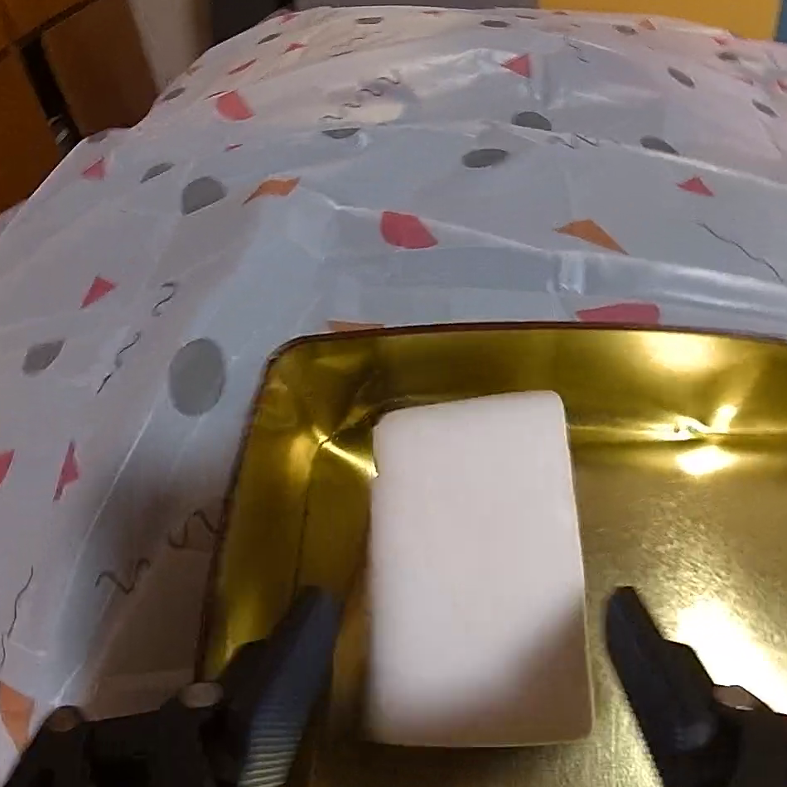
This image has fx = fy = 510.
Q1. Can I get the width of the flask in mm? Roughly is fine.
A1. Flask not found.

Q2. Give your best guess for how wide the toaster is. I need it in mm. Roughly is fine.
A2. Not in the image.

